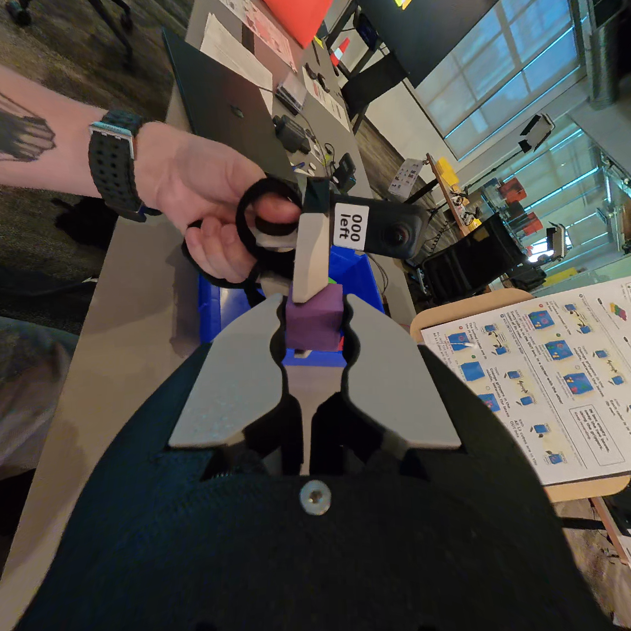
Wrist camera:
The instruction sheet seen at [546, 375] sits 45 centimeters from the camera.
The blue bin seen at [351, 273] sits 53 centimeters from the camera.
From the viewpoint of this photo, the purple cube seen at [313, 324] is 12 centimeters away.
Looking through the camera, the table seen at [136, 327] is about 29 centimeters away.
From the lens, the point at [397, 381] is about 8 centimeters away.
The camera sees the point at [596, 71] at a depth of 387 centimeters.
